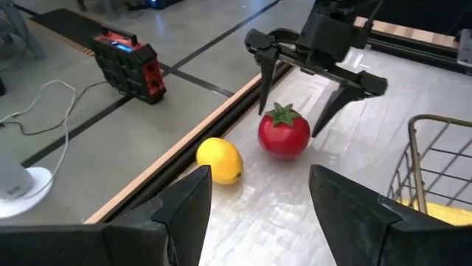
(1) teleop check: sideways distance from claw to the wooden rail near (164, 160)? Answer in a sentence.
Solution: Measured left/right from the fingertips, the wooden rail near (164, 160) sits 11.1cm to the left.
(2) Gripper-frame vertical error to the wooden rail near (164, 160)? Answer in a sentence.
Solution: The TCP, moving up or down in gripper coordinates to center on the wooden rail near (164, 160), needs to go 8.7cm down.
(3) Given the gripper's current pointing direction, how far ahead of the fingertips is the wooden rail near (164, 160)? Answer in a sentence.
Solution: In the pointing direction, the distance still to close between the jaws and the wooden rail near (164, 160) is 19.5cm.
